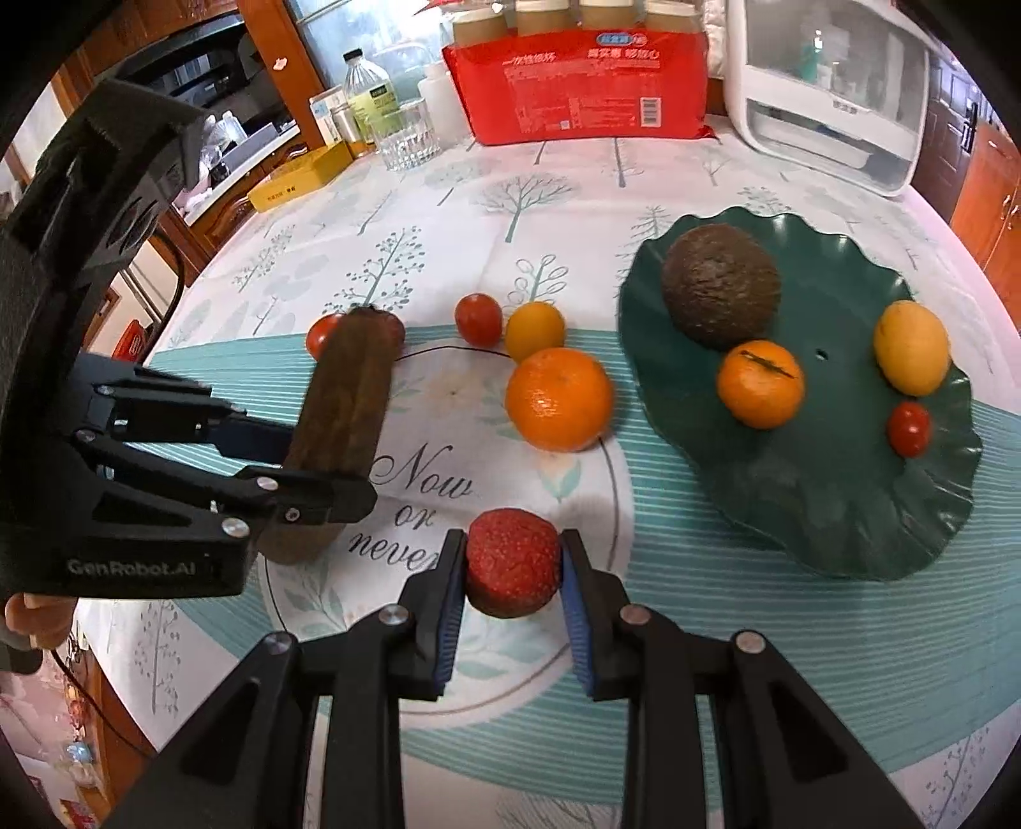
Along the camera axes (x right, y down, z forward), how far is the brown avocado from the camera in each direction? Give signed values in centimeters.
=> (8.8, -6.5, 13.9)
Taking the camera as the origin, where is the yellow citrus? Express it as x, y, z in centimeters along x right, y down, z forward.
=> (1.1, -5.2, 18.2)
